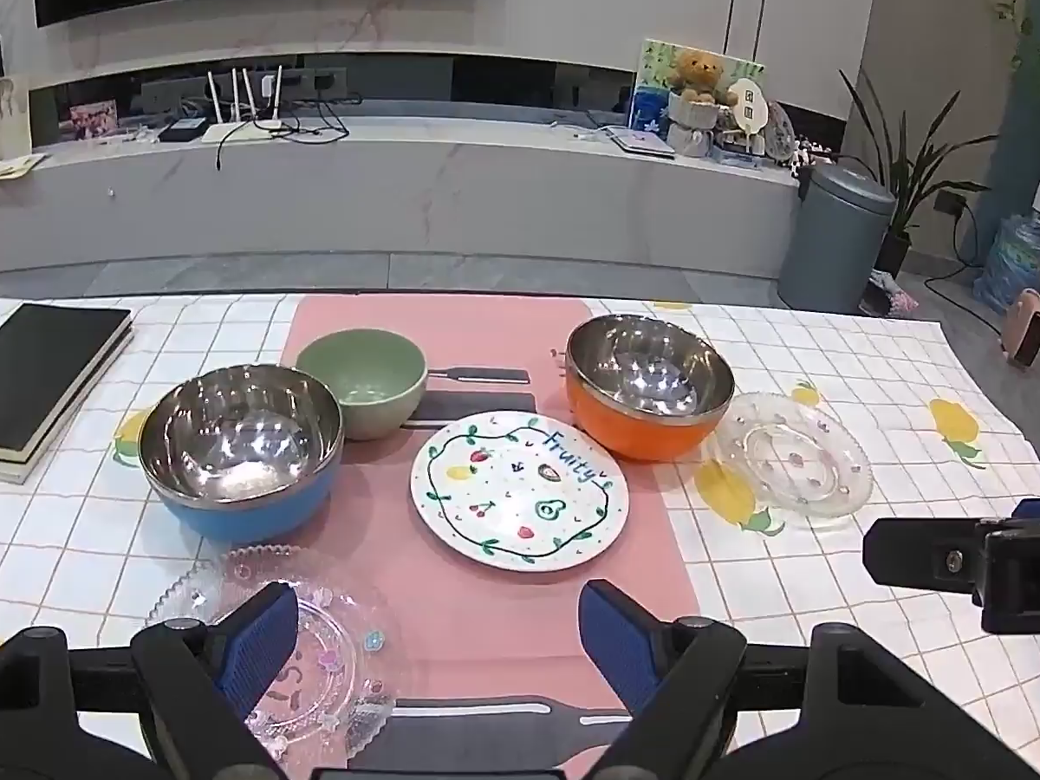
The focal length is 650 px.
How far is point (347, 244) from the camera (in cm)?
163.5
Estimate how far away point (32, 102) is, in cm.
151.2
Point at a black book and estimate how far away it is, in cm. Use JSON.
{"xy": [23, 381], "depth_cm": 48.3}
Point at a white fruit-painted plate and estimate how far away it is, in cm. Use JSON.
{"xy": [519, 487], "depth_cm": 44.7}
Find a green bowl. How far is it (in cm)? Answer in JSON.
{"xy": [363, 381], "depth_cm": 50.8}
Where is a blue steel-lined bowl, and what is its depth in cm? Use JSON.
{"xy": [242, 452], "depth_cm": 41.3}
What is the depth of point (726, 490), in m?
0.461
